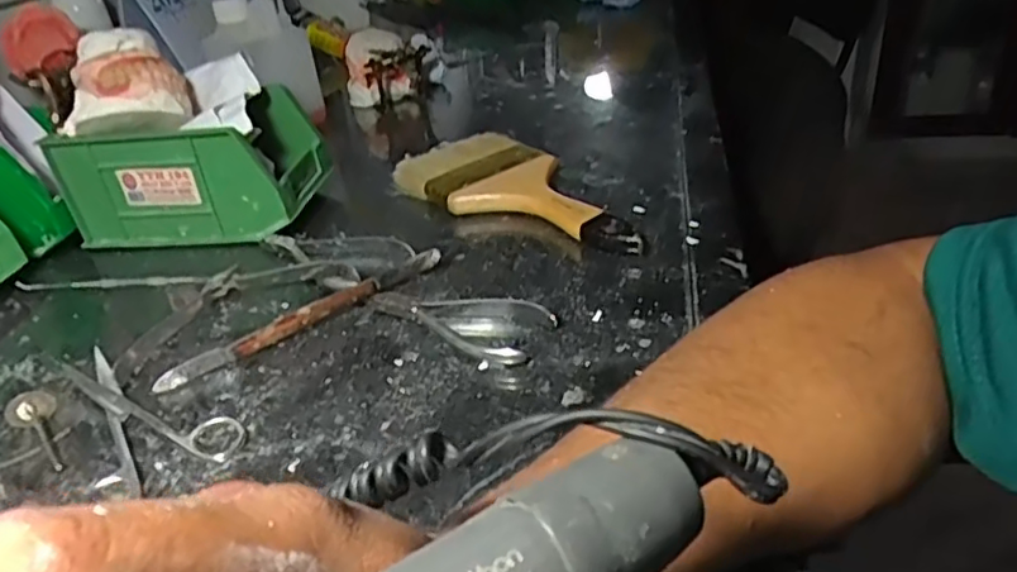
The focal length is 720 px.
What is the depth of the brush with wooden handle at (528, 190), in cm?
52.9
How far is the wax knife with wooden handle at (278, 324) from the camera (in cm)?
41.8
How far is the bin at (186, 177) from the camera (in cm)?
55.1
